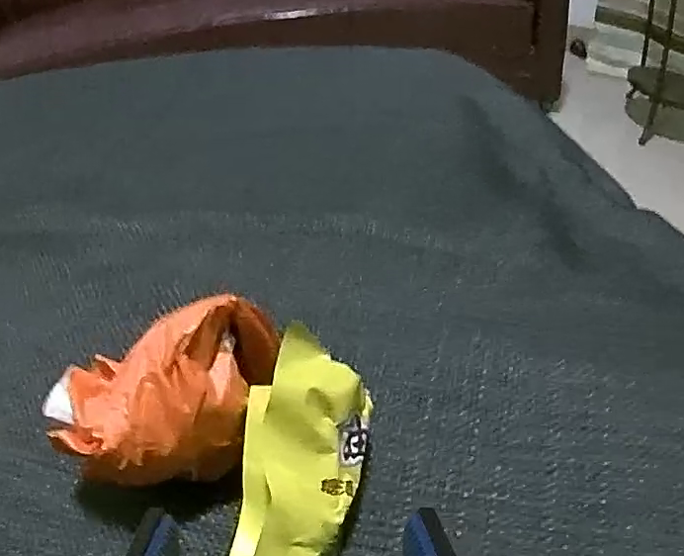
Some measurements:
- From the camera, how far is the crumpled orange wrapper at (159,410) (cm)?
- Close to 12.6 centimetres.
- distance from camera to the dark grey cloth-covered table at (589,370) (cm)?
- Depth: 17.1 centimetres.
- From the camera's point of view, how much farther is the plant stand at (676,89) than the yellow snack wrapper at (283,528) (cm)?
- Roughly 140.6 centimetres.
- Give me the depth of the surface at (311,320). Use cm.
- That's 19.1 centimetres.
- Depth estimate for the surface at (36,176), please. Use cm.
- Around 30.1 centimetres.
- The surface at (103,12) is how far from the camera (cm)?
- Depth: 154.0 centimetres.
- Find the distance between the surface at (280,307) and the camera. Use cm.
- The camera is 19.6 centimetres from the surface at (280,307).
